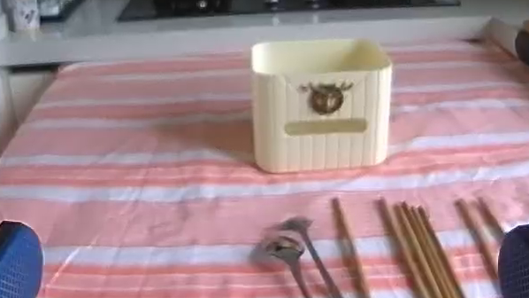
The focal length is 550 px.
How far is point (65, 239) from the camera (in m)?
0.516
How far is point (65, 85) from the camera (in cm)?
92.0
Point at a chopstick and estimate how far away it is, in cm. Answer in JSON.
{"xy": [352, 259], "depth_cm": 48.8}
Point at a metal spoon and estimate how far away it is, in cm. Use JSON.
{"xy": [298, 227], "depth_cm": 53.7}
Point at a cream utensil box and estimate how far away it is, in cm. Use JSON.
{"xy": [318, 95], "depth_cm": 61.1}
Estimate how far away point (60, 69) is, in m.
1.028
